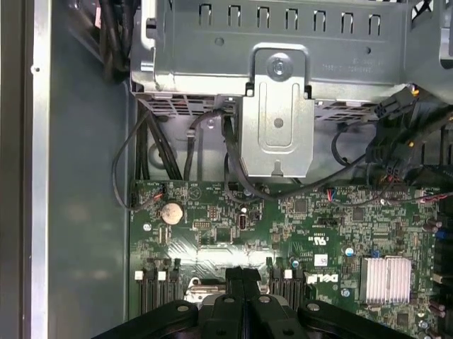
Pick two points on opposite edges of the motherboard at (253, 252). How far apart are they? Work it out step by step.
Real size ≈ 30.3 cm
Edges: (129, 244), (433, 264)
Size in pixels = √((433 − 129)² + (264 − 244)²) = 305 px
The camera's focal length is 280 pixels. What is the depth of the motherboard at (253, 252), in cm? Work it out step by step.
Depth = focal length × real size ÷ size in pixels = 280 × 30.3 ÷ 305 = 27.8 cm
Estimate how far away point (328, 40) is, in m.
0.185
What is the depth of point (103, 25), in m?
0.157
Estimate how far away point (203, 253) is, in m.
0.268
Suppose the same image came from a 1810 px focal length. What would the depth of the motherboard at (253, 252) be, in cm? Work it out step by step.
Depth = focal length × real size ÷ size in pixels = 1810 × 30.3 ÷ 305 = 179.8 cm
